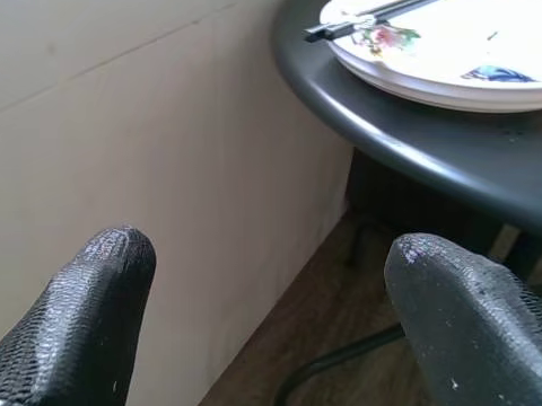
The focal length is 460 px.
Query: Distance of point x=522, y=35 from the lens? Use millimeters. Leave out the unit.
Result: 400
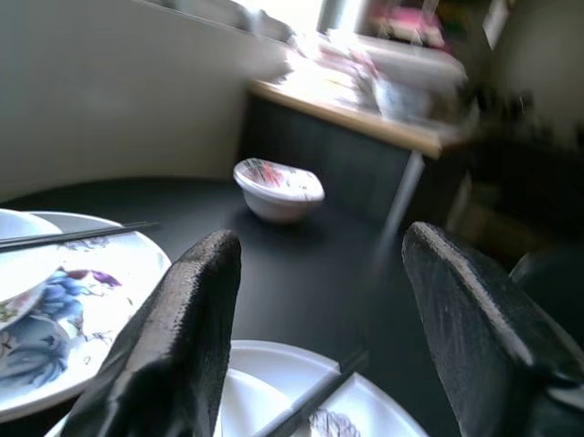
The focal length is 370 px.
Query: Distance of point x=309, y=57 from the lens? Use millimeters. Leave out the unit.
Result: 830
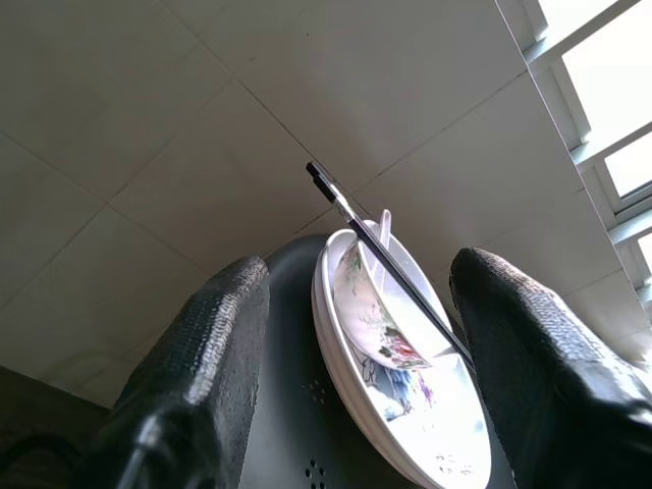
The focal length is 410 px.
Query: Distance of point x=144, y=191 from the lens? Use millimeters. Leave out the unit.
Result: 517
